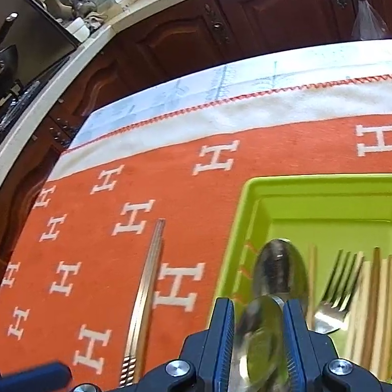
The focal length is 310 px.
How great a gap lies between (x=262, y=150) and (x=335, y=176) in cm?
12.7

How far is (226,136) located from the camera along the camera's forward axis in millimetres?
358

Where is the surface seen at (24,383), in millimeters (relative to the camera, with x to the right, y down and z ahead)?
(-103, 97, 129)

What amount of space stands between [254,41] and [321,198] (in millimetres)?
803

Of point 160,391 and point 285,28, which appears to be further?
point 285,28

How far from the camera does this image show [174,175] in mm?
359

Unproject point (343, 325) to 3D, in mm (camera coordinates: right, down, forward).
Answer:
(96, 85, 173)

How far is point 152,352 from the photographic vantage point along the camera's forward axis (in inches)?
9.24

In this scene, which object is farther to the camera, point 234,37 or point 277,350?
point 234,37

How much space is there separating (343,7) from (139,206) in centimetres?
78.8

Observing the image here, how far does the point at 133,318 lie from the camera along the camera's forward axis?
0.865 feet

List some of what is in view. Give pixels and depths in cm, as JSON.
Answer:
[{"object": "fork", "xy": [336, 291], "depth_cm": 18.7}, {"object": "steel spoon", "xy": [260, 342], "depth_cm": 16.5}, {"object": "green tray", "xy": [325, 186], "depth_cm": 20.6}]

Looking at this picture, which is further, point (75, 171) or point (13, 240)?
point (13, 240)

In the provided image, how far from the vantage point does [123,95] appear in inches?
37.70

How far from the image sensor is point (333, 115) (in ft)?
0.99

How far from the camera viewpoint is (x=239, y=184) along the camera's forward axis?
0.988 feet

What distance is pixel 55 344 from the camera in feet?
0.98

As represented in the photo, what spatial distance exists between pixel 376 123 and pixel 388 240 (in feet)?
0.46
